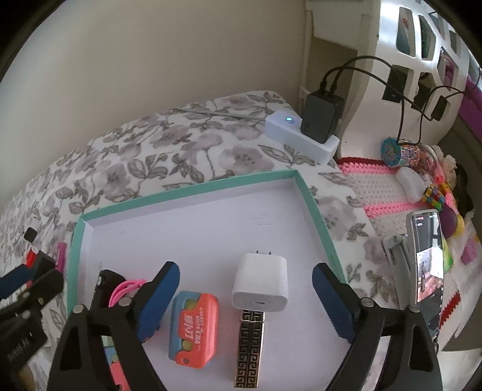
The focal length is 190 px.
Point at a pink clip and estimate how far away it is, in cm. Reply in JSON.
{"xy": [125, 288], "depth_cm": 14.0}
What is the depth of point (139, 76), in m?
0.30
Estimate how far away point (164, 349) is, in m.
0.13
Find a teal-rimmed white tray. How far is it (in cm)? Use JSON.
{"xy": [187, 192], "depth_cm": 19.8}
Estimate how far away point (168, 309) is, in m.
0.15
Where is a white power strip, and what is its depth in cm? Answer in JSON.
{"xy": [301, 137], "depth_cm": 24.3}
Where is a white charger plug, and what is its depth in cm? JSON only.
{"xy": [260, 283], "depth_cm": 13.0}
